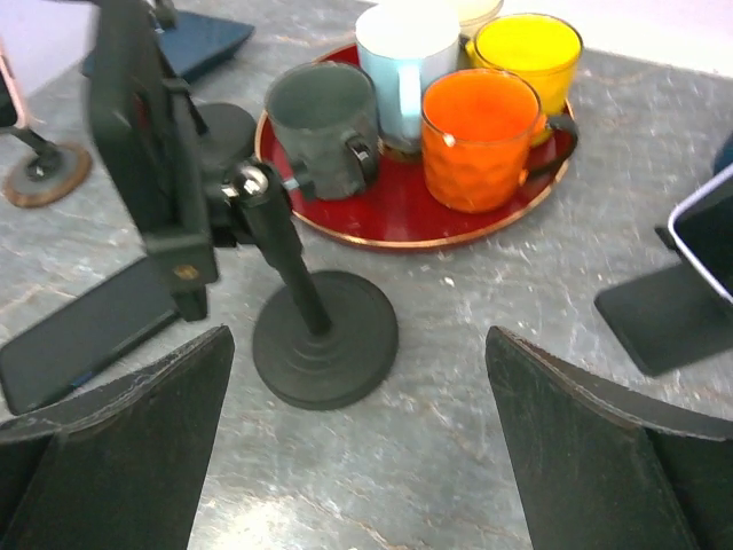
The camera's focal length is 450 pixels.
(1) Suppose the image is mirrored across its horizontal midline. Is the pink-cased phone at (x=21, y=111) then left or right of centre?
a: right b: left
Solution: b
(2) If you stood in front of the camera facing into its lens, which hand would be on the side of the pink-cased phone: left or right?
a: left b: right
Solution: b
